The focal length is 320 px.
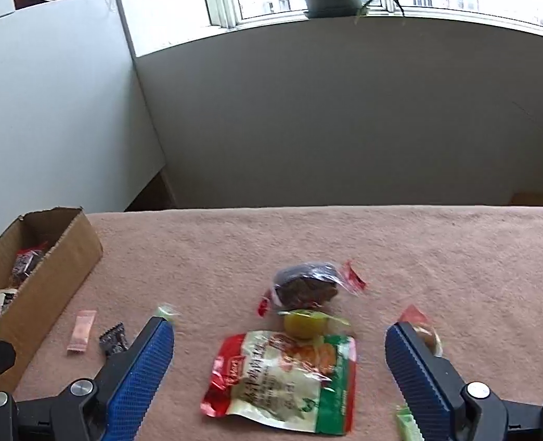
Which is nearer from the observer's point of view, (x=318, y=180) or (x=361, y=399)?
(x=361, y=399)

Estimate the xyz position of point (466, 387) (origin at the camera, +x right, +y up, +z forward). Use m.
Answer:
(0.052, -0.043, 0.065)

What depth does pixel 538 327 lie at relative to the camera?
0.567ft

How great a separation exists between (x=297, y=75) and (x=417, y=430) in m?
0.672

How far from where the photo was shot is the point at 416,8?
1038mm

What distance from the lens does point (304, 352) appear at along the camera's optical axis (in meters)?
0.203

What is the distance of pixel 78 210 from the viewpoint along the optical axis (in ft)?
1.061

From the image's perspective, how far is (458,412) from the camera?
0.059 m

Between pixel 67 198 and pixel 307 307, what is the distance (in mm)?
535

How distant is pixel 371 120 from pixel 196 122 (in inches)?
16.65

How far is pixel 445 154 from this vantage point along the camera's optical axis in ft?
2.212

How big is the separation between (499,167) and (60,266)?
891 mm

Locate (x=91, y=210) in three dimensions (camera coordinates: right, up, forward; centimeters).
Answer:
(-37.7, 2.6, 59.8)

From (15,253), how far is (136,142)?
459 mm

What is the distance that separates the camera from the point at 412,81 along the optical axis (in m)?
0.597

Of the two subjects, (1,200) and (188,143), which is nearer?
(1,200)

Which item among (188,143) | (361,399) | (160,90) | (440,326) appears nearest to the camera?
(361,399)

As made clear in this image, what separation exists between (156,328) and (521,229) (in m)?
0.336

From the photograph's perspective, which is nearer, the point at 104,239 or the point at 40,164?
the point at 104,239

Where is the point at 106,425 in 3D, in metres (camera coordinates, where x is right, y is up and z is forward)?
(-0.041, -0.050, 0.059)

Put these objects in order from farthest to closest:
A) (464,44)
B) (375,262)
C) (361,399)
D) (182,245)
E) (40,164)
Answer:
1. (464,44)
2. (40,164)
3. (182,245)
4. (375,262)
5. (361,399)

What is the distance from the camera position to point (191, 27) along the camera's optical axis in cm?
105.9

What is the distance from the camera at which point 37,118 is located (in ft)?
1.468
